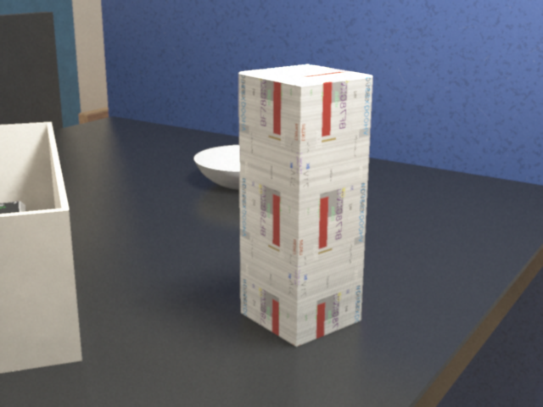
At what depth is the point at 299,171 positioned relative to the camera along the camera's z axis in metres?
0.527

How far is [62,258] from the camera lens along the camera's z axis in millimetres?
523

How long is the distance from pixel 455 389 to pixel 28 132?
0.750 meters

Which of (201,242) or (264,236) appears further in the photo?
(201,242)

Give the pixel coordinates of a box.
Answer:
(303, 197)

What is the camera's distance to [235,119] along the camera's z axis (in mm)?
1238

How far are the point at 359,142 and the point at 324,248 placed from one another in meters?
0.085

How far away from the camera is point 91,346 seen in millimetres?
573

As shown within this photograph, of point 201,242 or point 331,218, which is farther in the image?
point 201,242

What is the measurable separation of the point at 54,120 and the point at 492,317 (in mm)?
1084

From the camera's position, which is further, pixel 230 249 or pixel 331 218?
pixel 230 249

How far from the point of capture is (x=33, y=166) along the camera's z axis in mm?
789

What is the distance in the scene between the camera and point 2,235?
505 mm

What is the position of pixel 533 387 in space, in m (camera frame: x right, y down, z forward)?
(0.381, 0.268, 1.070)

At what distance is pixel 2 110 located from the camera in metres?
1.376

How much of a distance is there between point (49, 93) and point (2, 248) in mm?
1018

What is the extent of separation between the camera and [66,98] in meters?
3.843

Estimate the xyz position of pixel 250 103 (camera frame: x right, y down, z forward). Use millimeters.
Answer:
(-16, -76, 557)
